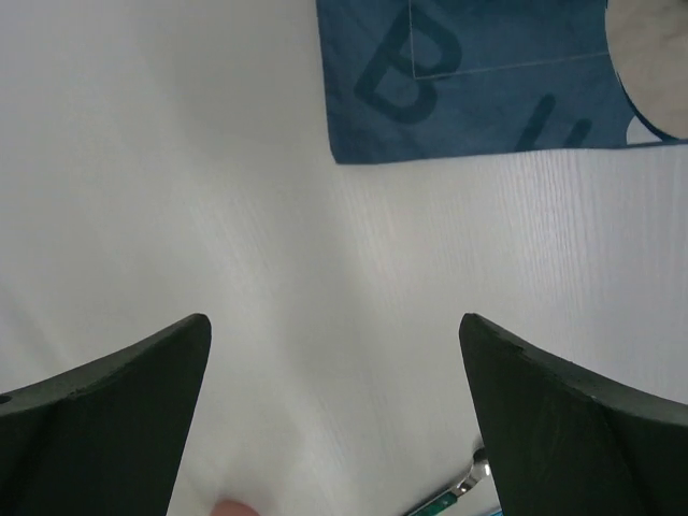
Compared with the jaws, the green-handled spoon is off to the right.
